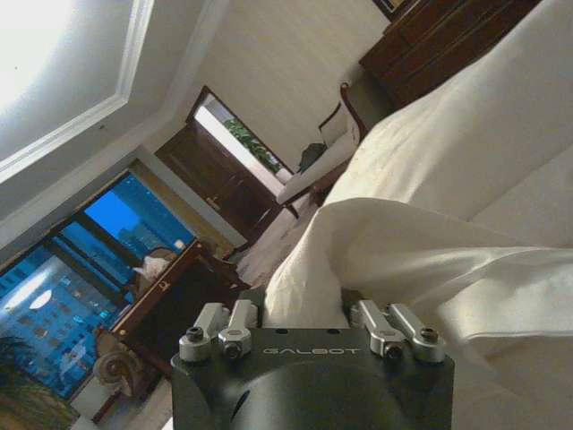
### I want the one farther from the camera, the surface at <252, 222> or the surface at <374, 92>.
surface at <252, 222>

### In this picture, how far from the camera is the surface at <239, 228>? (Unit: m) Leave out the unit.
5.09

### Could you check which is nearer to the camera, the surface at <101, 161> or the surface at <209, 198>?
surface at <101, 161>

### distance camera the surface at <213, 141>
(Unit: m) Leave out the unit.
5.06

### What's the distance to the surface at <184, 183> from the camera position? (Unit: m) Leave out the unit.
4.85

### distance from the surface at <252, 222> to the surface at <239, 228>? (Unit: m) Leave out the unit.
0.23

